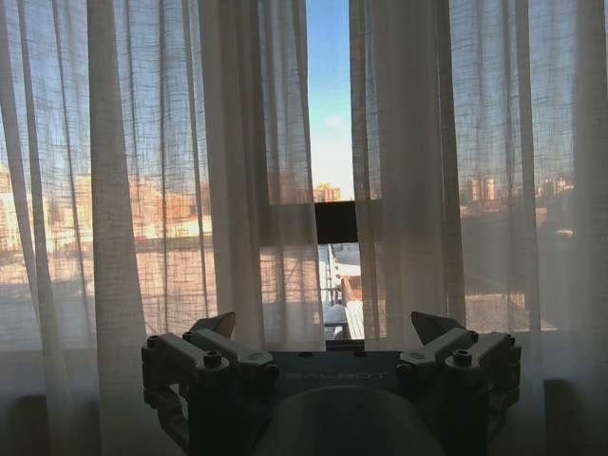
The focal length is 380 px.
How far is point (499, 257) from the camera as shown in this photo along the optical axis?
71.0 cm

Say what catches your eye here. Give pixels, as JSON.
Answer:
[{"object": "dark window frame bar", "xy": [335, 221]}]

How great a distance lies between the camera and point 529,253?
707mm
